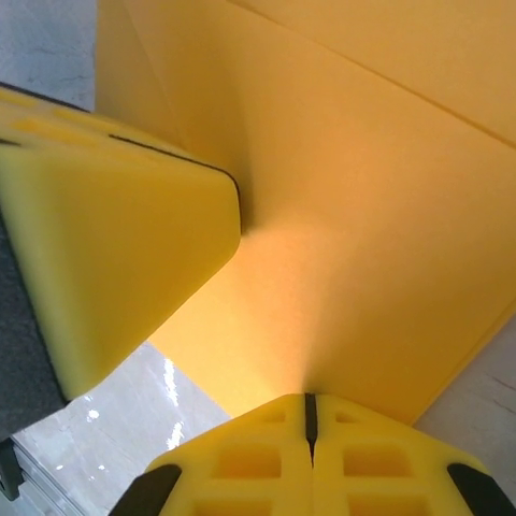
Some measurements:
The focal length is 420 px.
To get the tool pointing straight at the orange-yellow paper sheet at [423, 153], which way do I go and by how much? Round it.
The alignment correction needed for the orange-yellow paper sheet in the gripper frame is 1 inch right and 2 inches up.
